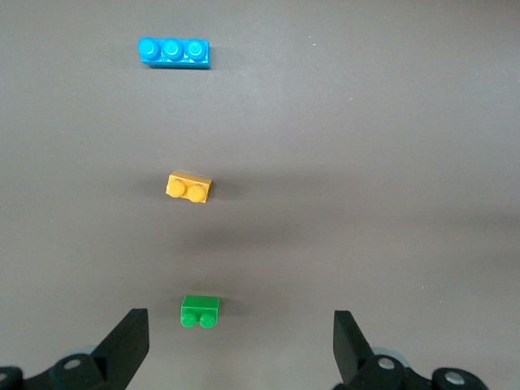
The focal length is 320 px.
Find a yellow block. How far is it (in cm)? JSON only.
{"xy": [187, 186], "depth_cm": 48.3}
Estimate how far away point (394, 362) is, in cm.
10.4
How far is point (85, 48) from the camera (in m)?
0.463
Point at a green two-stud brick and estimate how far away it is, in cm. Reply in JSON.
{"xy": [197, 309], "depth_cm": 53.8}
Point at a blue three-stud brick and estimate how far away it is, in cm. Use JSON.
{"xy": [177, 53], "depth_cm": 43.6}
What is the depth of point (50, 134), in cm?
48.9
